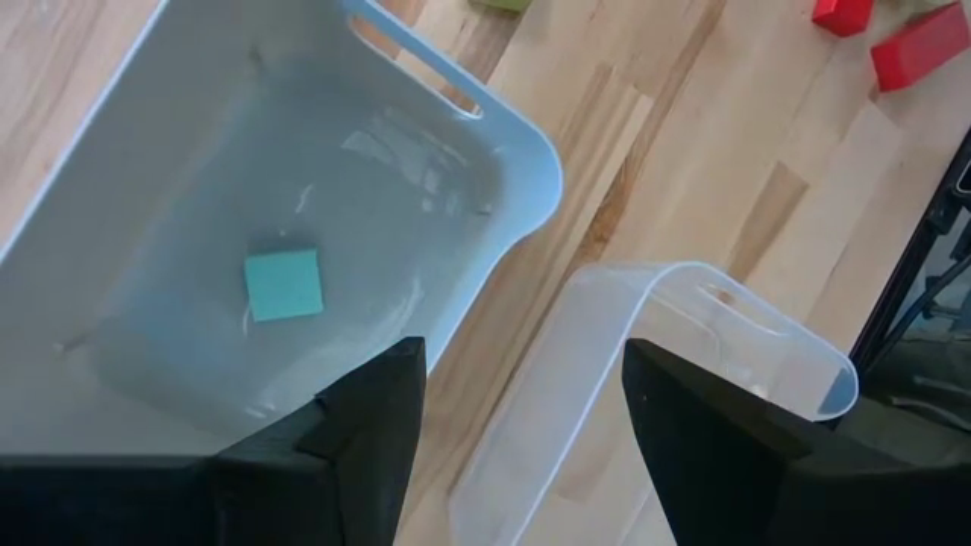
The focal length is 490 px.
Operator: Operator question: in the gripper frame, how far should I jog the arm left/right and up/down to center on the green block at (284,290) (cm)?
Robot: 10.1 centimeters to the left and 2.4 centimeters down.
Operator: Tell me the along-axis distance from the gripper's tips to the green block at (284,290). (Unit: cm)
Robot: About 10.5 centimeters.
